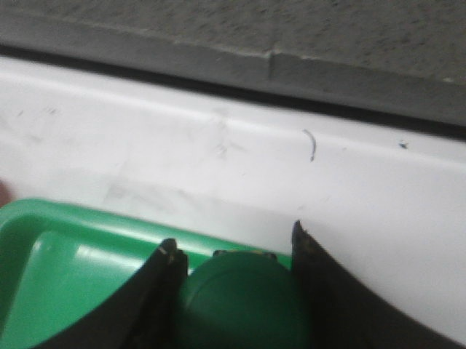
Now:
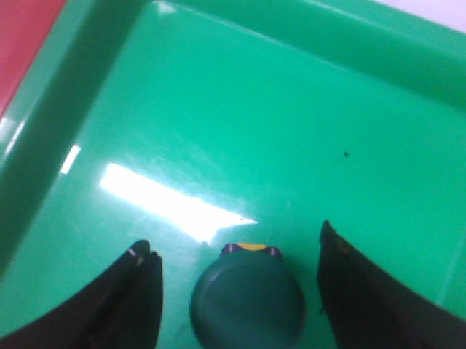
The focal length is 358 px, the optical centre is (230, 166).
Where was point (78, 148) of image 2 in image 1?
out of view
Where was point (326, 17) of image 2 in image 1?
hidden
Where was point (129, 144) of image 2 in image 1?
out of view
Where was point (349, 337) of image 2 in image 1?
on the gripper
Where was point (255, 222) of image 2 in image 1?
out of view
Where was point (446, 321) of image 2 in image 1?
on the gripper
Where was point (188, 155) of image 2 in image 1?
out of view
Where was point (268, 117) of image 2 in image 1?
hidden
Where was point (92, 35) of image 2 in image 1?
out of view
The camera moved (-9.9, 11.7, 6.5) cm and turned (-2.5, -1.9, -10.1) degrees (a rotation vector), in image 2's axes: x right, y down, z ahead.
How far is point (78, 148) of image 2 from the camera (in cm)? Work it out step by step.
Match in image 1: out of view, so can't triangulate
Estimated depth: about 20.9 cm
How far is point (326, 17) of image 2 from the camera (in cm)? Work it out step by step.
Match in image 1: hidden, so can't triangulate
Estimated depth: about 19.1 cm
